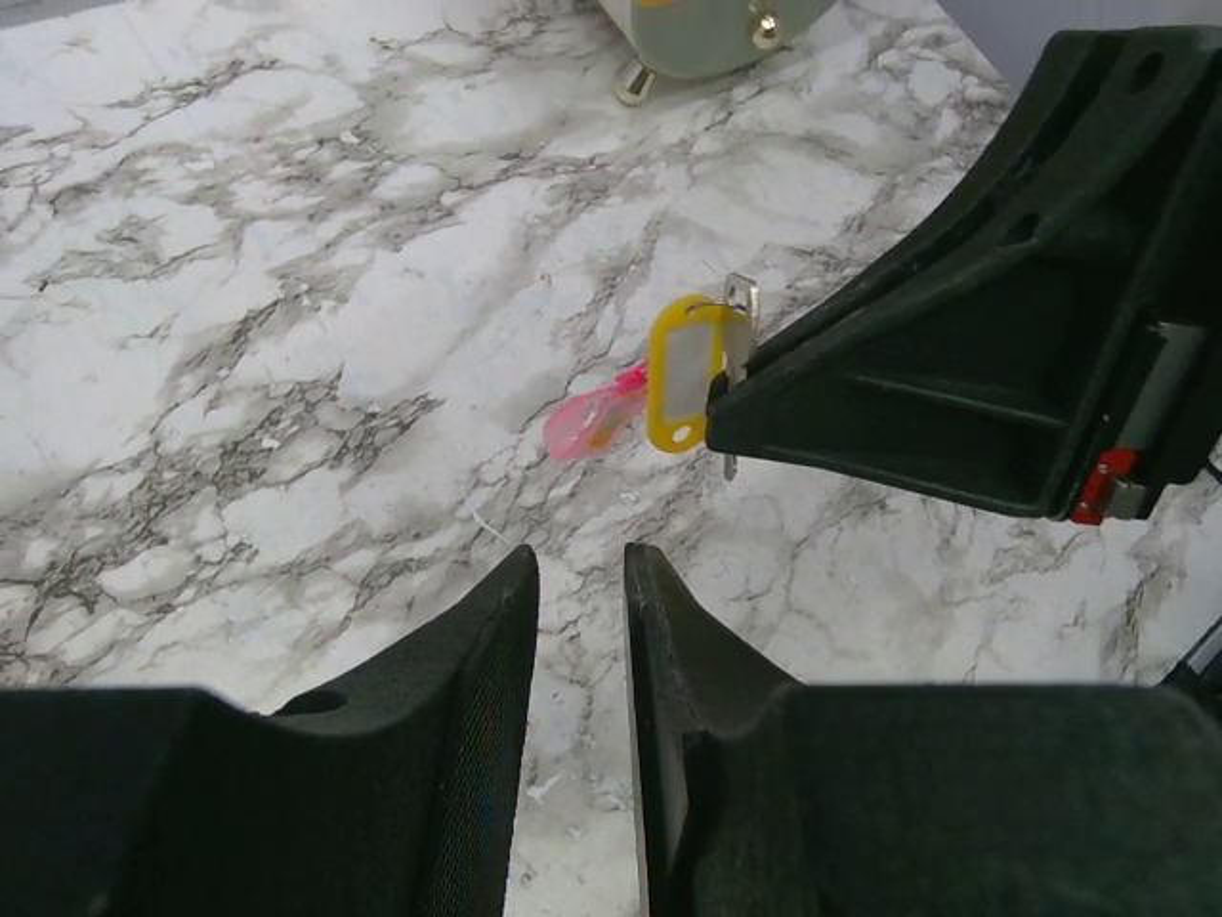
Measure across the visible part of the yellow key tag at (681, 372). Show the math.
Real size ≈ 4.2 cm
Edge pixels: (653, 445), (710, 301)
Apparent size = √((710 − 653)² + (445 − 301)²) = 155 px
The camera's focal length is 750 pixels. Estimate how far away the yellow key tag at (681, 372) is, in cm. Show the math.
Depth = focal length × real size ÷ apparent size = 750 × 4.2 ÷ 155 = 20.3 cm
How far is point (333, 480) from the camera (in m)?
0.389
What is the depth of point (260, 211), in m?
0.431
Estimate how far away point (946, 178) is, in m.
0.567
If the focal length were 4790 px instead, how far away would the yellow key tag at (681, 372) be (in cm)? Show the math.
Depth = focal length × real size ÷ apparent size = 4790 × 4.2 ÷ 155 = 129.8 cm
